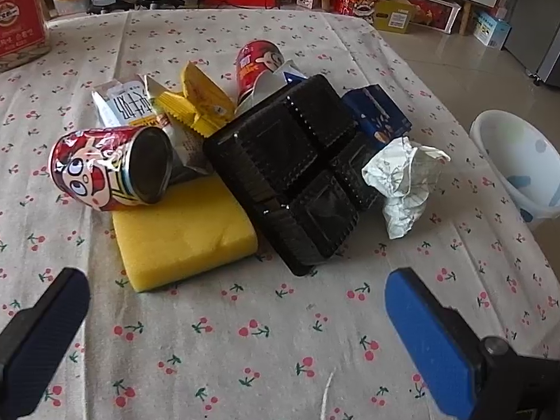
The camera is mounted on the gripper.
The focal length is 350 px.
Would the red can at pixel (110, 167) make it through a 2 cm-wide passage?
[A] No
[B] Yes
[A]

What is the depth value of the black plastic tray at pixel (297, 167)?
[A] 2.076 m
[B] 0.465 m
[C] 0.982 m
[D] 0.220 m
[D]

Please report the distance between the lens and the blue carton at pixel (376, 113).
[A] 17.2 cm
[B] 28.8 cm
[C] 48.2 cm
[B]

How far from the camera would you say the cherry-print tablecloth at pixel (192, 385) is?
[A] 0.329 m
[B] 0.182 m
[B]

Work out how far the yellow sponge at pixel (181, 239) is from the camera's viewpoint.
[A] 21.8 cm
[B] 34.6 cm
[A]

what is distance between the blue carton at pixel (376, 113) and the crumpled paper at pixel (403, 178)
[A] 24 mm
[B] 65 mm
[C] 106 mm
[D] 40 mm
[C]

